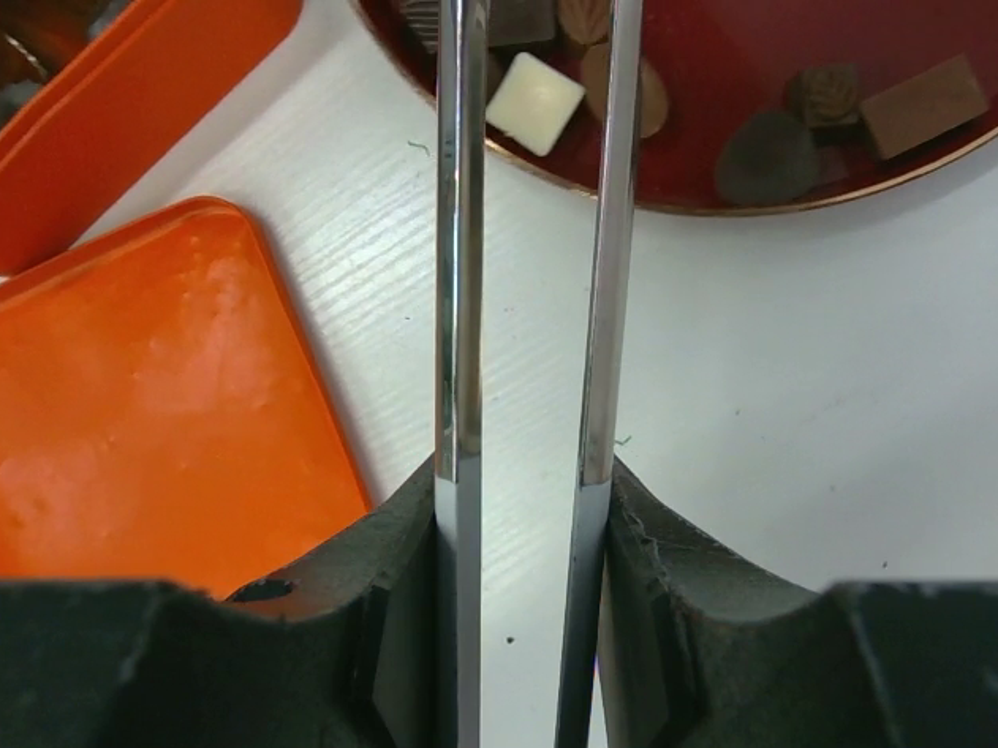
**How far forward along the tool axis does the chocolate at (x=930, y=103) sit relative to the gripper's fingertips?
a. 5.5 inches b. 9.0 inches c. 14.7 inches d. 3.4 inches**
a

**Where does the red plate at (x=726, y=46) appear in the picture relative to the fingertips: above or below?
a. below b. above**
b

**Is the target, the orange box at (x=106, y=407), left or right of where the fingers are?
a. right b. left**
b

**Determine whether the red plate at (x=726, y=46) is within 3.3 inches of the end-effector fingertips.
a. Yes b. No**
b

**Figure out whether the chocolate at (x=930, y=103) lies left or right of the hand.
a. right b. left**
a

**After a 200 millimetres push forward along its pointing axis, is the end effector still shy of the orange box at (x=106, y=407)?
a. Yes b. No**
b

